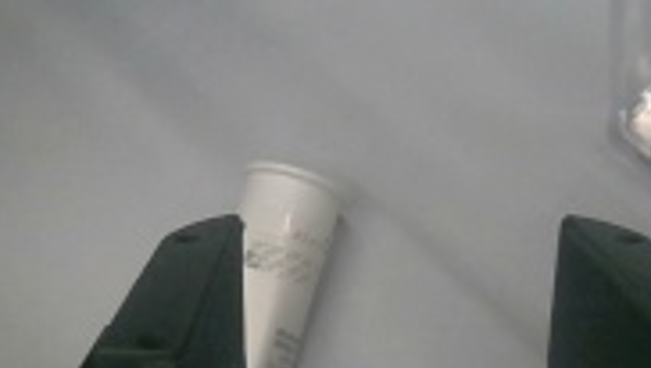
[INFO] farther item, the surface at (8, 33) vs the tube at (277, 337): the surface at (8, 33)
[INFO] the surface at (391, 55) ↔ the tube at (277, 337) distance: 8.6 cm
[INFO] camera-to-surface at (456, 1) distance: 21.5 cm
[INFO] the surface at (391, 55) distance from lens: 21.4 cm
